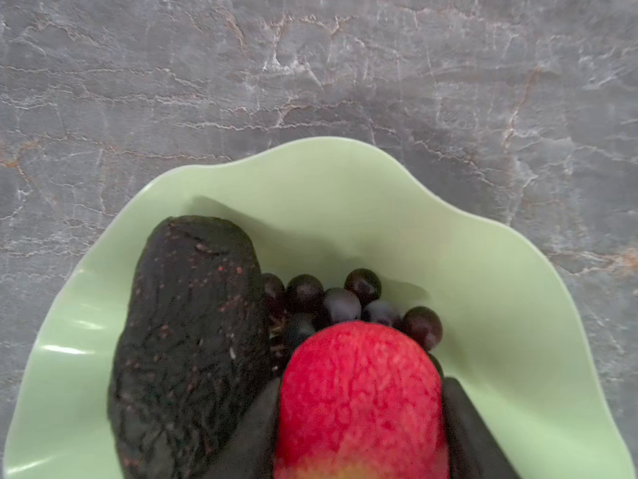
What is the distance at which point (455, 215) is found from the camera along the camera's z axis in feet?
0.333

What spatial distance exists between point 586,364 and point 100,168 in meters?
0.256

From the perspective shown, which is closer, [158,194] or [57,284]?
[158,194]

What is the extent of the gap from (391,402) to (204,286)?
67 millimetres

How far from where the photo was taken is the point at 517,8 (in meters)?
0.151

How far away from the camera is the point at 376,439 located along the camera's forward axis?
0.241ft

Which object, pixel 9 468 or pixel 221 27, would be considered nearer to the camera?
pixel 9 468

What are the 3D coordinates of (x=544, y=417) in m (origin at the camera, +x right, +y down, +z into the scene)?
(0.083, 0.061, 0.111)

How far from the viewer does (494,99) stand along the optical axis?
0.155 metres

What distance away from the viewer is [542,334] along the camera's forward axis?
102 mm

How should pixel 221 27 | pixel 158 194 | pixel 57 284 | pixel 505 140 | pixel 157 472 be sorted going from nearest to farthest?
pixel 157 472 < pixel 158 194 < pixel 505 140 < pixel 221 27 < pixel 57 284

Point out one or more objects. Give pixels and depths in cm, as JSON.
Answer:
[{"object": "apple", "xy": [361, 414], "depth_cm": 7.6}]

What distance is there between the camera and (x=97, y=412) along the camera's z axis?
153mm

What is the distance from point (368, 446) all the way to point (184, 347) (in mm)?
62

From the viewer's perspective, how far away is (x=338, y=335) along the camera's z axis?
0.088 meters

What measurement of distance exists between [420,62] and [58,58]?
0.733ft

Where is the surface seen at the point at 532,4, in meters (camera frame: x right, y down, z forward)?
(0.114, -0.117, 0.150)

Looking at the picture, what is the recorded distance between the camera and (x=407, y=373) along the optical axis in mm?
81
